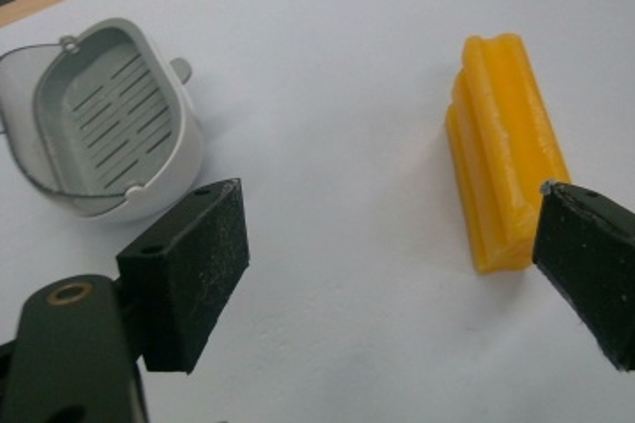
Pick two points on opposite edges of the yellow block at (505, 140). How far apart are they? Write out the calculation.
Real size ≈ 11.3 cm
Endpoints: (485, 40), (530, 263)
Size in pixels = √((530 − 485)² + (263 − 40)²) = 227 px
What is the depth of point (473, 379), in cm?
19.2
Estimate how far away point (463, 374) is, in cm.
19.3
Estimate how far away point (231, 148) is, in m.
0.25
